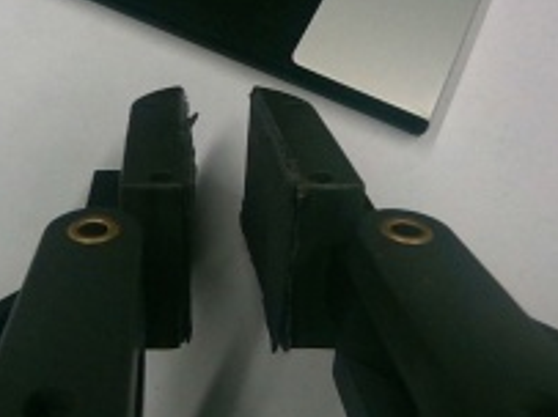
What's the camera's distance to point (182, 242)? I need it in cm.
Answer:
Estimated at 7.7 cm.
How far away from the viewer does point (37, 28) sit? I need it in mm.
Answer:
Its depth is about 121 mm.
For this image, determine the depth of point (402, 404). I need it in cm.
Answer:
Around 7.2 cm.
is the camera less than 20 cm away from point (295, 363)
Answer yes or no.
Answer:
yes
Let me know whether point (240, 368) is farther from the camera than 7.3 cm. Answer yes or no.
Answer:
yes
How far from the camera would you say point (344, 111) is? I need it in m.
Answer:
It's roughly 0.122 m from the lens.
